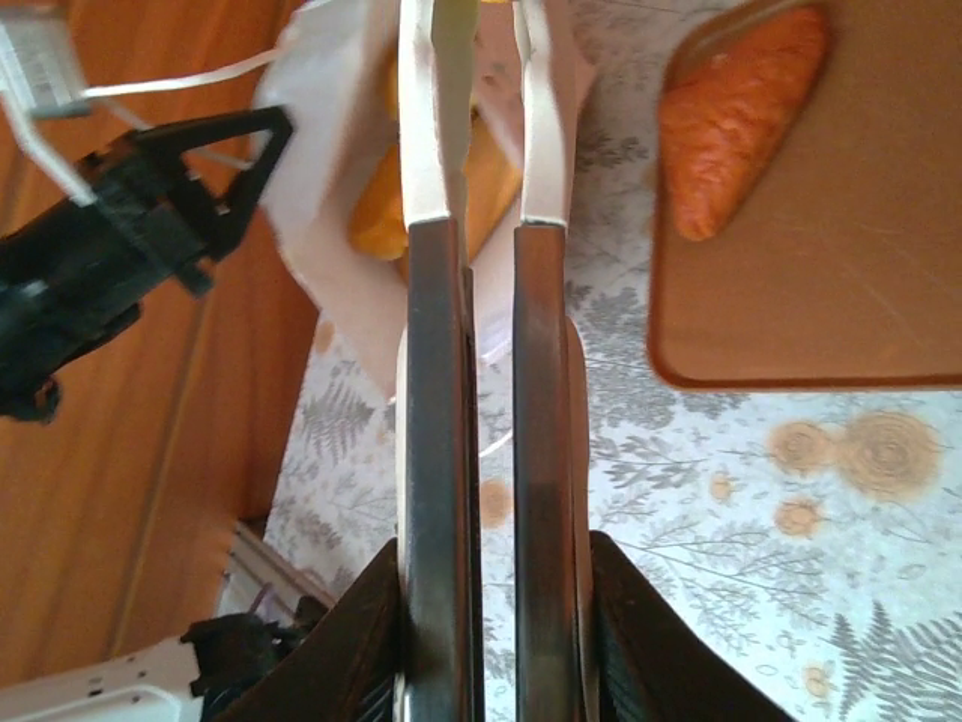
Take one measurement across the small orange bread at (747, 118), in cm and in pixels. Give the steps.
Real size ~ 7.4 cm
Edge pixels: (685, 77), (781, 141)
Size in the image = sqrt((781 - 685)**2 + (141 - 77)**2) = 115 px
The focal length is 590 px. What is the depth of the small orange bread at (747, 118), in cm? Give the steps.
Depth = focal length * real size / size in the image = 590 * 7.4 / 115 = 38.0 cm
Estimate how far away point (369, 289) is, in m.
0.421
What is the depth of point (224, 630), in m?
0.491
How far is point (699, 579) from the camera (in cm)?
35.0
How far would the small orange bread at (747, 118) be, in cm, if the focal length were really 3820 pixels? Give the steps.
Depth = focal length * real size / size in the image = 3820 * 7.4 / 115 = 245.8 cm
